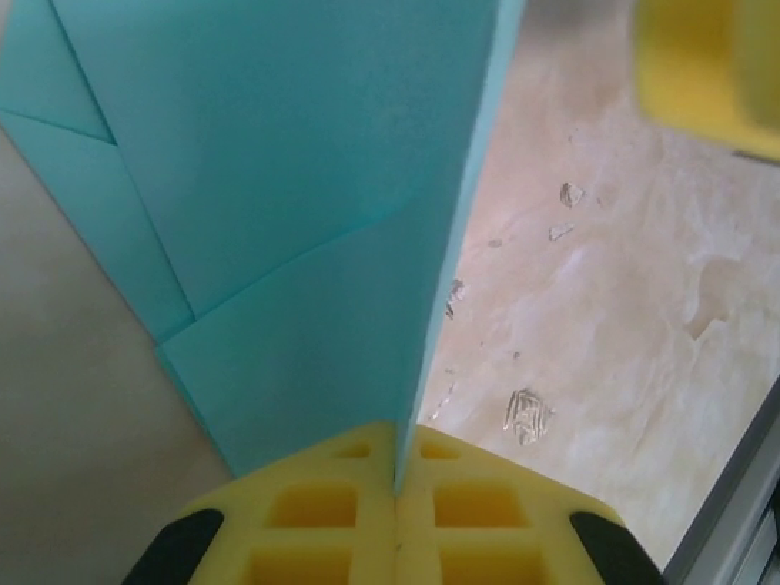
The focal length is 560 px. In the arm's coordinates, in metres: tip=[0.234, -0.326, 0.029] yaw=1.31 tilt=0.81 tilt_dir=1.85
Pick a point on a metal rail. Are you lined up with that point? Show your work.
Metal rail: pixel (752, 475)
Spot straight below the gripper: (348, 428)
Gap right in the picture ~ 0.216 m
Gap up in the picture ~ -0.078 m
Picture right, in the arm's axes = (cos(yaw), sin(yaw)) = (cos(1.31), sin(1.31)) = (0.258, 0.966)
Picture up, in the arm's axes = (-sin(yaw), cos(yaw)) = (-0.966, 0.258)
Move = gap right * picture right + gap up * picture up = 0.216 * (0.258, 0.966) + (-0.078) * (-0.966, 0.258) = (0.131, 0.189) m
New position = tip + move = (0.234, -0.326) + (0.131, 0.189) = (0.365, -0.137) m
Length of the move = sqrt(0.131**2 + 0.189**2) = 0.230 m
Lined up (within 0.02 m)? 0.230 >= 0.02, so no
